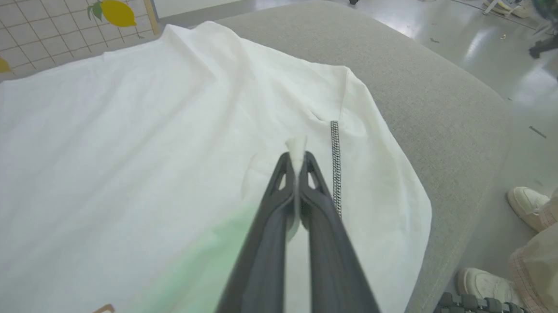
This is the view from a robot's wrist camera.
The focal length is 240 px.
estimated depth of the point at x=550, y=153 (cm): 101.9
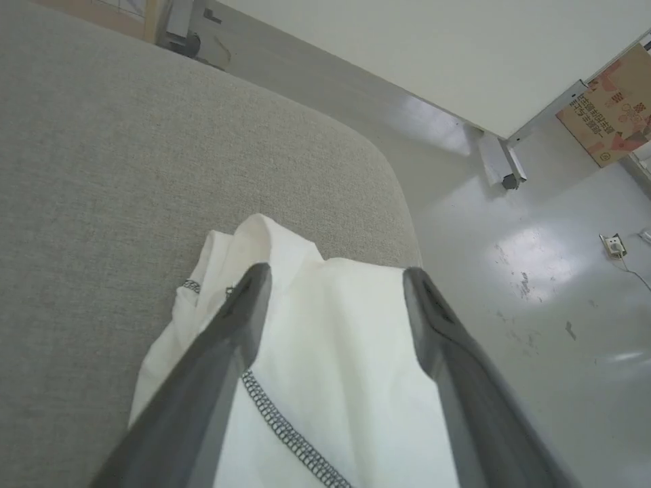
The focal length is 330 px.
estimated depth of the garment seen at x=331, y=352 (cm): 17.1
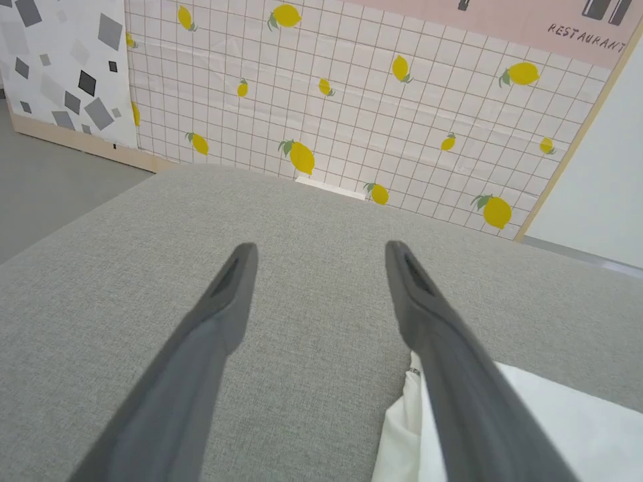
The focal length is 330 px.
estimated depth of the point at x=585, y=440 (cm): 23.9
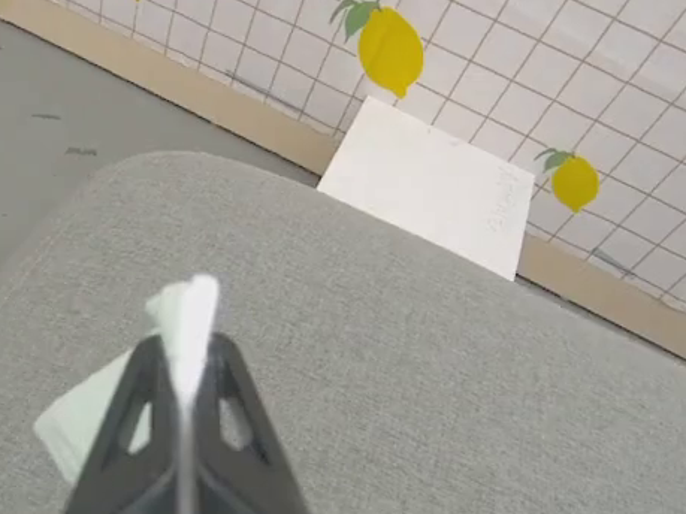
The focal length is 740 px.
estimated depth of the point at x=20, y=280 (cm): 32.1
